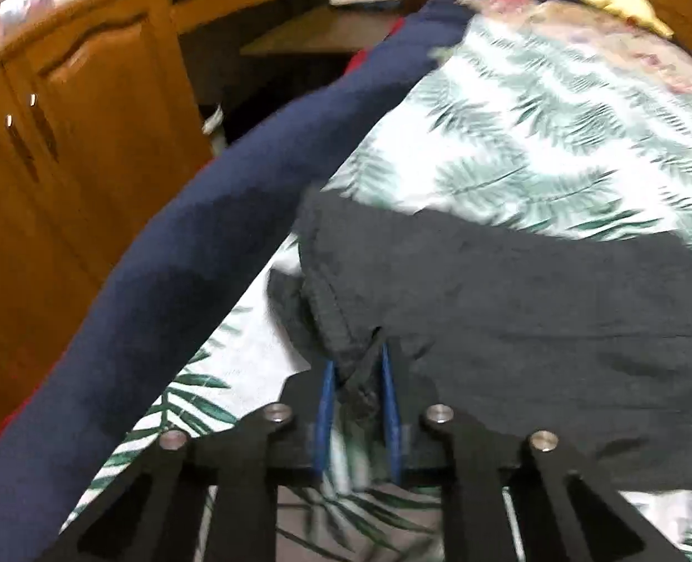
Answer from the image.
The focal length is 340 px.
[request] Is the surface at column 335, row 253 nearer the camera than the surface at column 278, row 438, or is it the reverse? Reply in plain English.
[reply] The surface at column 278, row 438 is closest.
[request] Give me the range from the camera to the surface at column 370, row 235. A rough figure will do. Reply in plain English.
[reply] Depth: 17 centimetres.
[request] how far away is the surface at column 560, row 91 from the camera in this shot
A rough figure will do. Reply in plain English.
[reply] Maybe 29 centimetres.
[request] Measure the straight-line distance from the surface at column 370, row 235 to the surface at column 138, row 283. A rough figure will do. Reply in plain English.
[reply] Looks like 12 centimetres.
